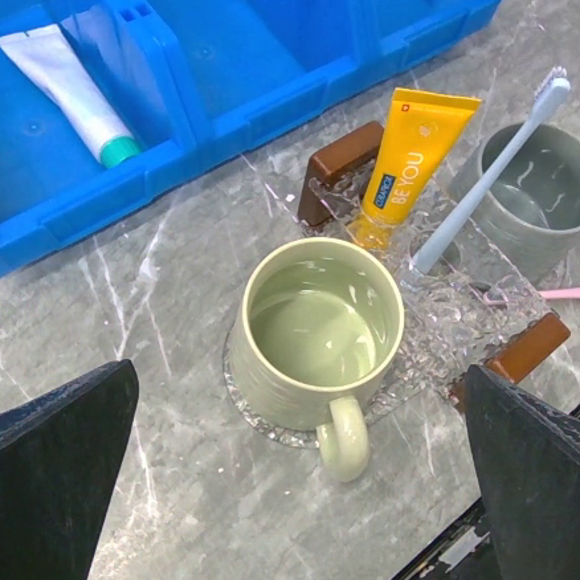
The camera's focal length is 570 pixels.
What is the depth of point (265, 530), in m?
0.353
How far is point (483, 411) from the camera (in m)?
0.131
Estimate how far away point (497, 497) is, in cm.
12.2
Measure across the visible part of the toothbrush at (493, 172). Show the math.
True span ≈ 14.0 cm
Endpoints: (420, 272), (566, 74)
Span in pixels = sqrt((566 - 420)^2 + (272 - 74)^2) = 246 px
